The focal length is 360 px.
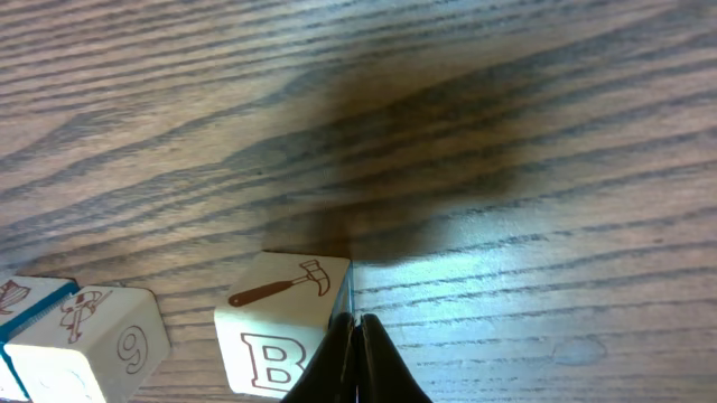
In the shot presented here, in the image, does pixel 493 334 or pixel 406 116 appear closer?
pixel 406 116

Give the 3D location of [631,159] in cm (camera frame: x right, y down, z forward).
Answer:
(6.7, -1.0, 8.8)

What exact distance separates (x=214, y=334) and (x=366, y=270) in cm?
6.7

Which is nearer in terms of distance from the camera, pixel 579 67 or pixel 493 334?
pixel 579 67

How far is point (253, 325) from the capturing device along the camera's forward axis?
8.9 centimetres

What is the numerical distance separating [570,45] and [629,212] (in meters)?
0.04

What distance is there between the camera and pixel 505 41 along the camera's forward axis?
0.272ft

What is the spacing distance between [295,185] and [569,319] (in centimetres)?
9.1

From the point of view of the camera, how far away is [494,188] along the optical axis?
0.317ft

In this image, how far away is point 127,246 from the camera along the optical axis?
0.13 m

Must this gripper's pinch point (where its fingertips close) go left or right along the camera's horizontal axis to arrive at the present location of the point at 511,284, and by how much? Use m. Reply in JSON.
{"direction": "right", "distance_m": 0.046}

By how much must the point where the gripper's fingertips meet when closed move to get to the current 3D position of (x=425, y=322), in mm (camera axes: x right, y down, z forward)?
(23, 5, 23)

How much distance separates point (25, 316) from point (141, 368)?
0.135ft

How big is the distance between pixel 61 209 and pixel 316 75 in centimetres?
10.5

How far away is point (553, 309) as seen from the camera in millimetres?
108

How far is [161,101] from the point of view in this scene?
104 millimetres

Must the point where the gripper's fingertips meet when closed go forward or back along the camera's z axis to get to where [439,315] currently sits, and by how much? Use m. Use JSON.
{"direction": "forward", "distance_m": 0.021}

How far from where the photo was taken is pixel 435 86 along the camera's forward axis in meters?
0.09

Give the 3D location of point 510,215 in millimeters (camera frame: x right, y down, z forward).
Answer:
(42, 4, 99)

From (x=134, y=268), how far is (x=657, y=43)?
16.5cm

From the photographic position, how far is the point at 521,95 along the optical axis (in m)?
0.09

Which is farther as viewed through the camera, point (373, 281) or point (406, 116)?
point (373, 281)

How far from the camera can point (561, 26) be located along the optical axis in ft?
0.26

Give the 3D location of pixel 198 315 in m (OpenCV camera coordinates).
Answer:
(-0.058, 0.043, 0.134)

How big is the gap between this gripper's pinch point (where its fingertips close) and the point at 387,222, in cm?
3.2
